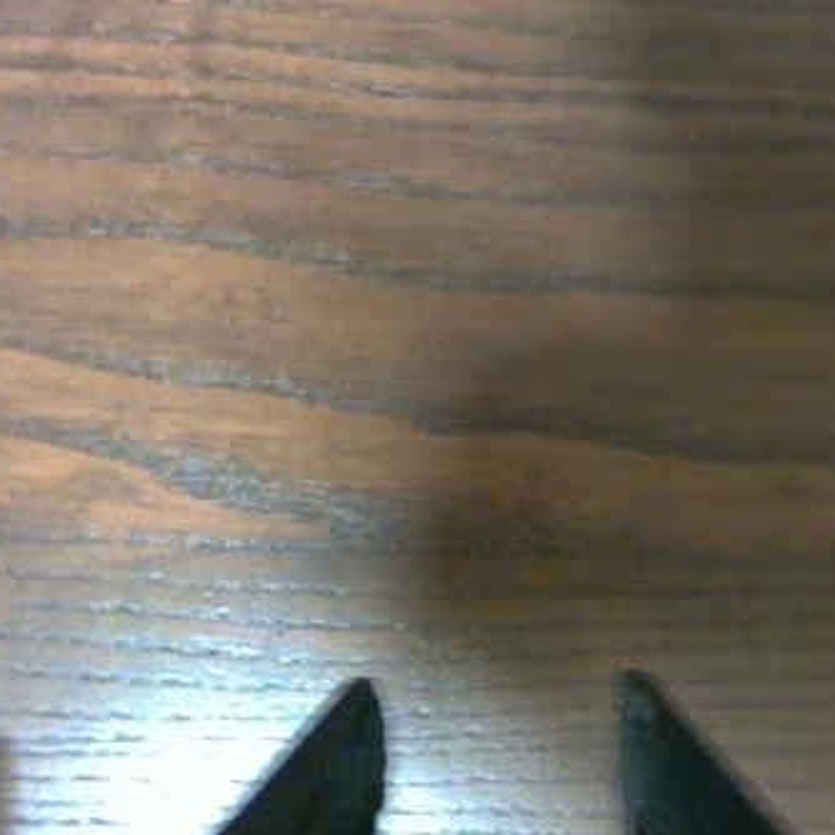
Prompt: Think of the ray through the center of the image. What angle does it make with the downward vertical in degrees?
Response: ~7 deg

